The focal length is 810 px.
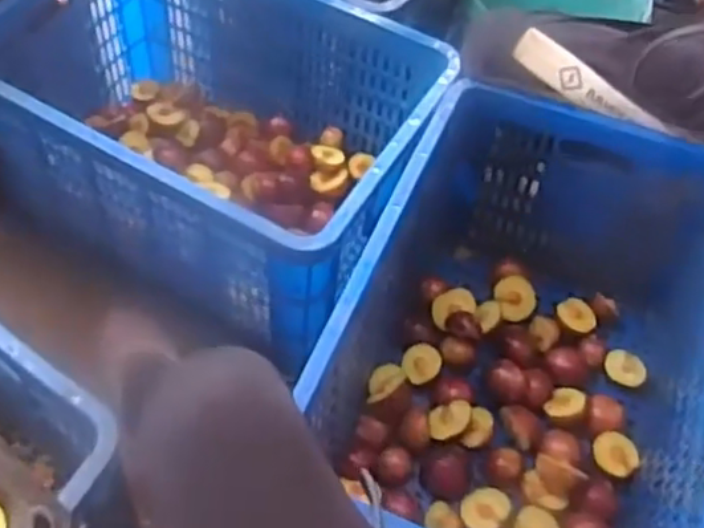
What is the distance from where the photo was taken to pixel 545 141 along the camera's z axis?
1.019m

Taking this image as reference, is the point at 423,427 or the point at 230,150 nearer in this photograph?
the point at 423,427

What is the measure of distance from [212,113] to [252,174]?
0.147m

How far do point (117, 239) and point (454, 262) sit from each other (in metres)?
0.496

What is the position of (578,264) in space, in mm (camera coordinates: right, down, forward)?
(311, 0, 1135)

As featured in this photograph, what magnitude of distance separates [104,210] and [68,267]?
0.743 feet

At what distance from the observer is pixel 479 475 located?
1035 mm

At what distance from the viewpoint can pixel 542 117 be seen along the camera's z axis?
991 millimetres

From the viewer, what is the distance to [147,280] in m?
1.092

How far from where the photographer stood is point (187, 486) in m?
0.550

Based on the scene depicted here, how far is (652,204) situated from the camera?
1031 millimetres

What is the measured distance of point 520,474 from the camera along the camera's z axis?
0.988m

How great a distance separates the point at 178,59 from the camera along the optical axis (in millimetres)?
1285

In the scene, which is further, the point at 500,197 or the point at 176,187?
the point at 500,197

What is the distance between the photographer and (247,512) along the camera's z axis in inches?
21.36

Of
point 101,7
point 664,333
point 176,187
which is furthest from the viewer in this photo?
point 101,7

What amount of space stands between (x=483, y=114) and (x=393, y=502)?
1.580 ft

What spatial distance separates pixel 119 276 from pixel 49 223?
139mm

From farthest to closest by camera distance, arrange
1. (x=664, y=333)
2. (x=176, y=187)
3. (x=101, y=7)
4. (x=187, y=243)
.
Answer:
(x=101, y=7) > (x=664, y=333) > (x=187, y=243) > (x=176, y=187)

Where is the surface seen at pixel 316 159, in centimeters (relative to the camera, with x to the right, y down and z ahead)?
(-5.4, -15.7, 122.0)

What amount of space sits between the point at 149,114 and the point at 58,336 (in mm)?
357

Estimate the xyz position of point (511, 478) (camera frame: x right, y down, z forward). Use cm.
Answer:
(18.8, 25.2, 99.3)

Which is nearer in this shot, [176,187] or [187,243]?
[176,187]
